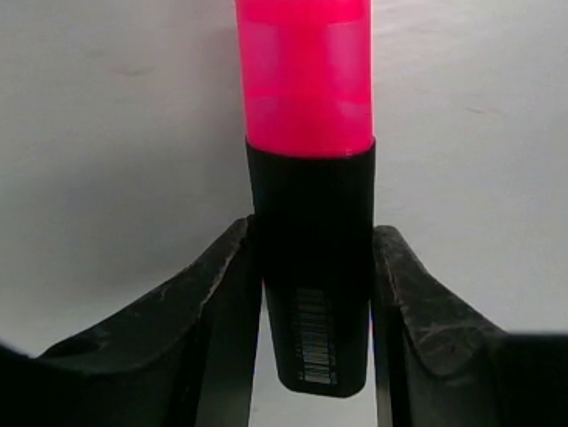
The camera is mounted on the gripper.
How far back from the lens is the pink-capped highlighter at (306, 78)?
Answer: 11.2 centimetres
How far back from the lens is the surface at (205, 420)?
Answer: 8.3 centimetres
How far back from the lens is the surface at (359, 42)?
Answer: 11.1 centimetres
How far back from the lens is the surface at (463, 284)?
Answer: 19.7 centimetres
How far back from the lens is the surface at (469, 269)?
Answer: 19.4 centimetres
How far back from the lens is the surface at (478, 284)?
Answer: 19.8 centimetres
